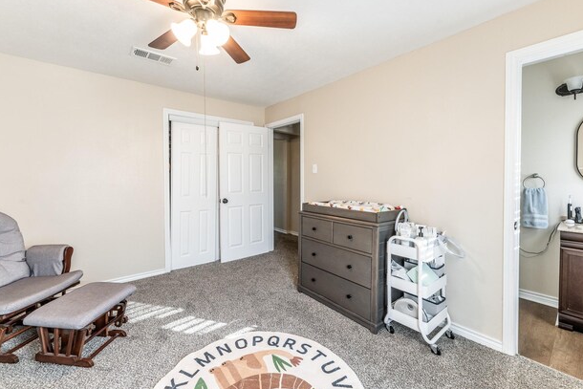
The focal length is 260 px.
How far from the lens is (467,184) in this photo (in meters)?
2.06

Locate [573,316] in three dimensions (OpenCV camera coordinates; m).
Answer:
(2.22, 0.96, 2.10)

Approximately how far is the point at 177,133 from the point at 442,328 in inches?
142

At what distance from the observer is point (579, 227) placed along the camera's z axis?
2.11 meters

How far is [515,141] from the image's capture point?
1826 millimetres

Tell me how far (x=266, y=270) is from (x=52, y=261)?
2.17m

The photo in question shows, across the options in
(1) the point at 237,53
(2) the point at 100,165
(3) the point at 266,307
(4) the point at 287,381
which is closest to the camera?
(4) the point at 287,381

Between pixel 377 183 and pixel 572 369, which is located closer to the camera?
pixel 572 369

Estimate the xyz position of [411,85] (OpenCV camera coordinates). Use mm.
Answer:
(1082, -986, 2386)

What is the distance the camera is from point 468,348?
192 cm

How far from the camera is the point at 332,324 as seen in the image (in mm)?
2211

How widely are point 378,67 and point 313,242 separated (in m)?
1.88

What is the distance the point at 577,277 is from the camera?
81.4 inches

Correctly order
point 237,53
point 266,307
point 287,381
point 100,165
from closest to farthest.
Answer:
point 287,381, point 237,53, point 266,307, point 100,165

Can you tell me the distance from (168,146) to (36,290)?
2052 mm

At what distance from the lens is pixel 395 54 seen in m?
2.44

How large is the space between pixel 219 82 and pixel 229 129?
752 mm

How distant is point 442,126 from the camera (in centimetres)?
219

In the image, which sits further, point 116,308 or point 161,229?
point 161,229

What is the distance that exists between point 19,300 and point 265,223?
288cm

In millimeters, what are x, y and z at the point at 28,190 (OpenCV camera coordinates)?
(-2613, -38, 2561)

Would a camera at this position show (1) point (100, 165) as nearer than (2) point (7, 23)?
No

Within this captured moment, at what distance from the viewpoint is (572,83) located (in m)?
2.29
